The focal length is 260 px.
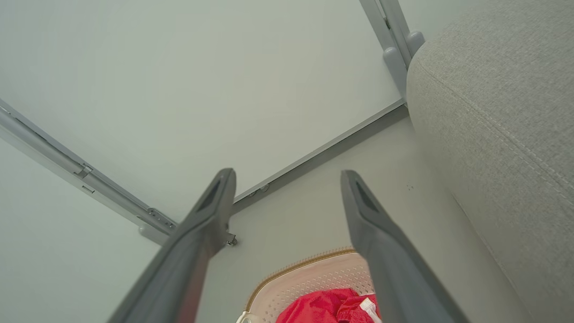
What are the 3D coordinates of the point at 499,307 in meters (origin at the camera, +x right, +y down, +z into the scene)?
(0.332, 0.228, 0.411)

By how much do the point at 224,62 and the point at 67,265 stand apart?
656 mm

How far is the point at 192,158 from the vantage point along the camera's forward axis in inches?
33.80

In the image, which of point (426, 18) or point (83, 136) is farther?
point (83, 136)

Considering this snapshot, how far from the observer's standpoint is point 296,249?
739 mm

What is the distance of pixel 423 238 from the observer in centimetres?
55.4

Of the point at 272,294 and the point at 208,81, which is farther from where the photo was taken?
the point at 208,81

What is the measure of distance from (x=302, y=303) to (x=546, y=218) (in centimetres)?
43.1

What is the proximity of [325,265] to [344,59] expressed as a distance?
1.693ft

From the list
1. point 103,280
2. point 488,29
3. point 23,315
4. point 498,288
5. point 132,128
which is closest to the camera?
point 488,29

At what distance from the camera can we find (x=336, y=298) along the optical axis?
0.507m

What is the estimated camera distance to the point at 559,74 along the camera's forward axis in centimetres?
21.9

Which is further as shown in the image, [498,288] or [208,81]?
[208,81]

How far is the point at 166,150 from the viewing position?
32.77 inches

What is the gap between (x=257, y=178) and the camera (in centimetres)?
92.1

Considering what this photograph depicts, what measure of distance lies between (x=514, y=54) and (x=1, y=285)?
3.113 feet

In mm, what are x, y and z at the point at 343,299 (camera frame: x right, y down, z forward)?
(109, 265, 513)

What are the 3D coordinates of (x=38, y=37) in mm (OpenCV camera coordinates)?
(-627, -314, 608)

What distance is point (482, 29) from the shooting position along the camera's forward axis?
320mm

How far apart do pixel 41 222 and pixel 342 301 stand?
0.744m

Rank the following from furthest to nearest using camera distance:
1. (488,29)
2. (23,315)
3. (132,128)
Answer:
(132,128) > (23,315) > (488,29)

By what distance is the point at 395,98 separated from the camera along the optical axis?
0.773m

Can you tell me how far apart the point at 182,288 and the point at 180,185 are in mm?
927
